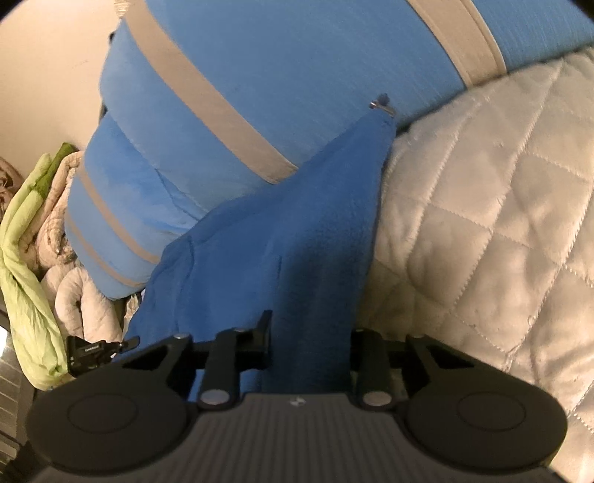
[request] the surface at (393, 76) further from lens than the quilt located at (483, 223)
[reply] yep
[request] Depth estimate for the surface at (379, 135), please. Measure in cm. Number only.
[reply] 15.4
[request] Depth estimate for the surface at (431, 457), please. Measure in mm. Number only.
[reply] 36
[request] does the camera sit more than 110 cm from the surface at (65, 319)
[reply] nope
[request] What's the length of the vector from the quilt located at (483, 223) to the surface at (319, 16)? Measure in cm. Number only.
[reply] 18.0
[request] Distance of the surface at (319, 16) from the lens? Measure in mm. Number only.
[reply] 149
